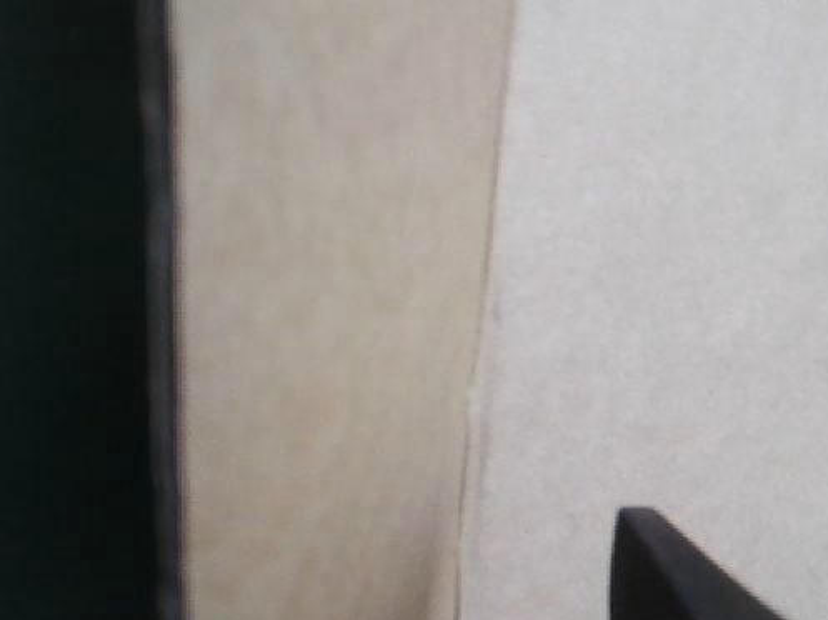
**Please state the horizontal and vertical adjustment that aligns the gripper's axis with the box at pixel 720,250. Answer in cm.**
5.7 right / 3.1 up

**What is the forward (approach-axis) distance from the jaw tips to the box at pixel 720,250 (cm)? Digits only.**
7.0

